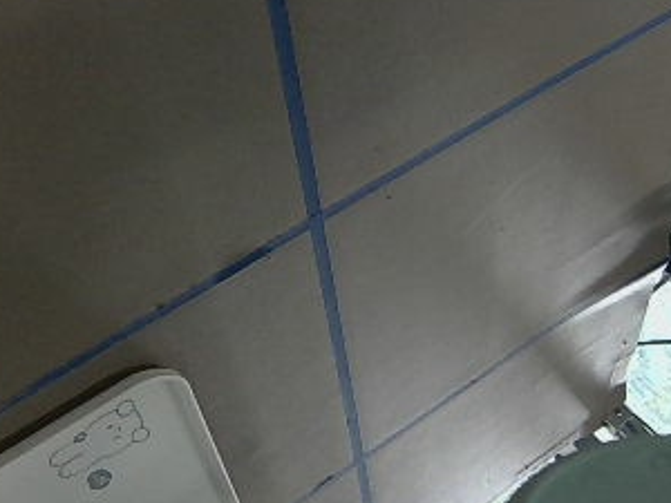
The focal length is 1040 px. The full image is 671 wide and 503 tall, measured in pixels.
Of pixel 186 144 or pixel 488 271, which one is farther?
pixel 488 271

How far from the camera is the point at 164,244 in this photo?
1.986ft

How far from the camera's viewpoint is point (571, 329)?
3.607 ft

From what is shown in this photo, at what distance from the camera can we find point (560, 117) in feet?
2.522

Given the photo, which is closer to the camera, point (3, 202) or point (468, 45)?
point (3, 202)

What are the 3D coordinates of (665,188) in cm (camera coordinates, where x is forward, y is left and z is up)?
(98.5, -31.9, 6.0)

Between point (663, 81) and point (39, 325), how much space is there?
52.1 centimetres

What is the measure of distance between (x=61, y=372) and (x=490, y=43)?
0.332m

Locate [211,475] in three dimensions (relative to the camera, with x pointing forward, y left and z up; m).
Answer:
(0.837, 0.097, -0.175)

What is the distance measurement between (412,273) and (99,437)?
25.9 cm

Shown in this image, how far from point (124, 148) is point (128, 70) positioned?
5.0 centimetres

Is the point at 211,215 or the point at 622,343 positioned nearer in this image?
the point at 211,215

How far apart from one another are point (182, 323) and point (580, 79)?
1.095 feet

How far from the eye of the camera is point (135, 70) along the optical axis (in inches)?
19.63

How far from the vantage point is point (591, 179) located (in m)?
0.874

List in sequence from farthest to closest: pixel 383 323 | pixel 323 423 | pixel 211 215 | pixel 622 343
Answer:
pixel 622 343
pixel 323 423
pixel 383 323
pixel 211 215

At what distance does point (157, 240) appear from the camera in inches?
23.60

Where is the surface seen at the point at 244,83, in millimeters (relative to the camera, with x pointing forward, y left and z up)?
(548, 48, 89)

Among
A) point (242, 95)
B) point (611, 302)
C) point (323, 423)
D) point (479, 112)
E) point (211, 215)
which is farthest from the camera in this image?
point (611, 302)

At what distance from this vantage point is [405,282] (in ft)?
2.657

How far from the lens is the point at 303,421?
0.876 metres

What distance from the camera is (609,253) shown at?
3.330 ft

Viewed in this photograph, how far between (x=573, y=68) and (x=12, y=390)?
1.408 feet
